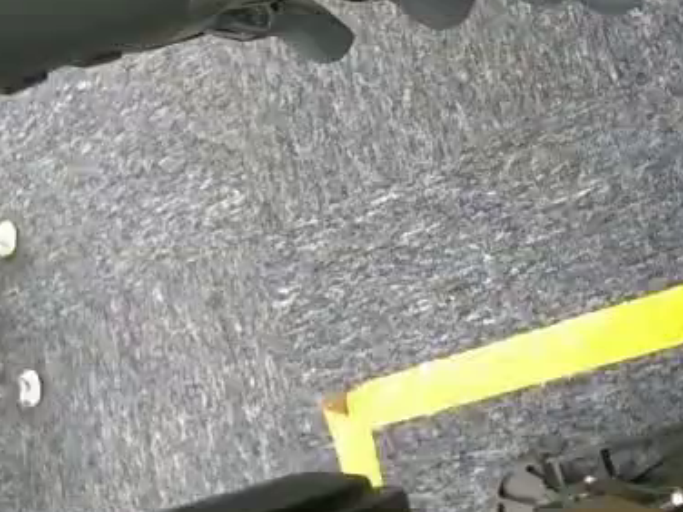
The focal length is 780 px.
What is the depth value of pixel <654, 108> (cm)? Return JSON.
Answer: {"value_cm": 56.4}
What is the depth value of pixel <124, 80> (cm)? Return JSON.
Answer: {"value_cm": 93.9}
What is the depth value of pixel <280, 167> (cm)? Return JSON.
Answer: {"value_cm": 78.9}
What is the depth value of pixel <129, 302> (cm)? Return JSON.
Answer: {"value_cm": 91.4}
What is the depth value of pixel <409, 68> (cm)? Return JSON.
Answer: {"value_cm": 70.1}
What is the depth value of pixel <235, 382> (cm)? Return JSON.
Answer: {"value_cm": 81.2}
